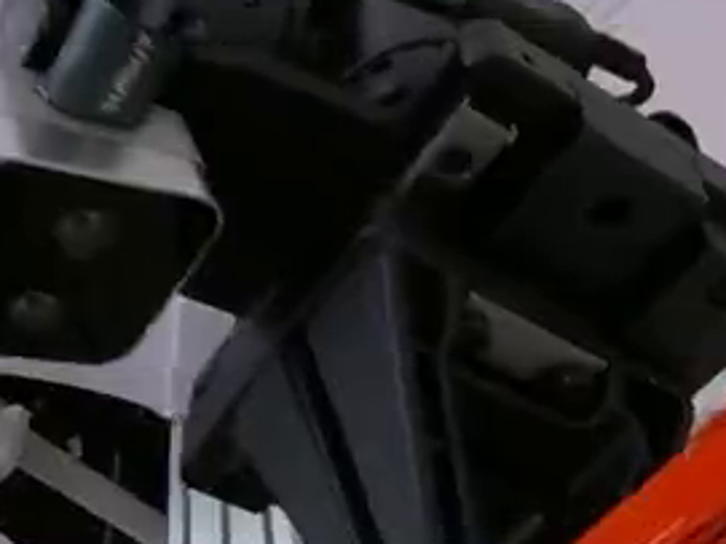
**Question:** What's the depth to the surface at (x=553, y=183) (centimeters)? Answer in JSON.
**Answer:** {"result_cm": 16.9}

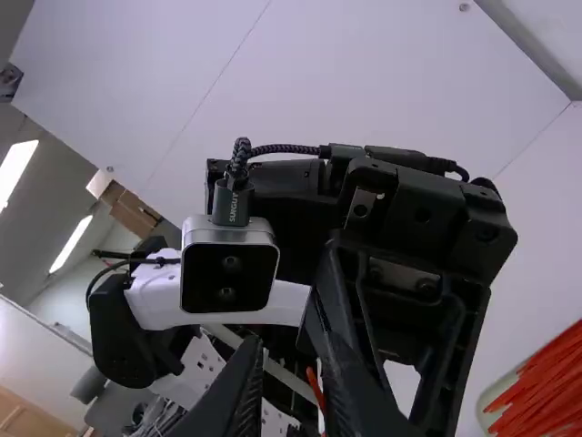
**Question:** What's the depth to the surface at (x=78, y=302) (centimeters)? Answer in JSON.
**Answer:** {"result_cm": 421.3}

